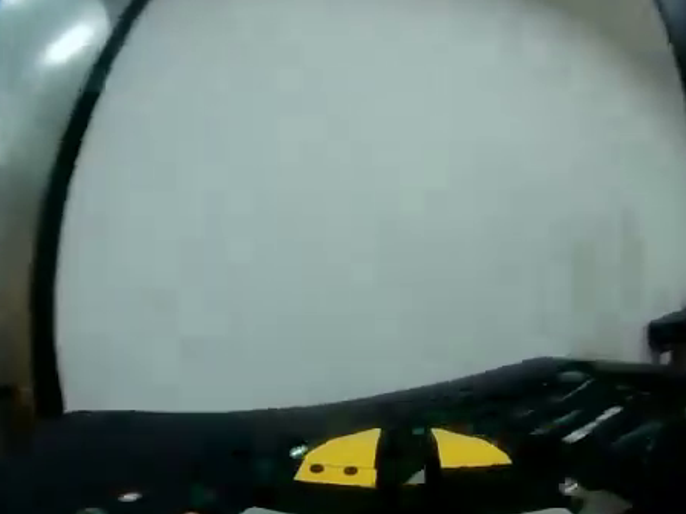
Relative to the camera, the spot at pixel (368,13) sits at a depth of 78.8 centimeters.
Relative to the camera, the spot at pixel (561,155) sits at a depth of 85.8 centimeters.
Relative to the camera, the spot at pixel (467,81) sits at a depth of 81.4 centimeters.
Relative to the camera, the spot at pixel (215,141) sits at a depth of 65.3 centimeters.
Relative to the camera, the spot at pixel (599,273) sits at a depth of 83.3 centimeters.
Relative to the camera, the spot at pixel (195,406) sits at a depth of 55.4 centimeters.
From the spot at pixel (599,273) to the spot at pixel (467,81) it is 76.1 centimeters.
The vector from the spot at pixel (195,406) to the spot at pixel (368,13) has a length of 111.4 centimeters.
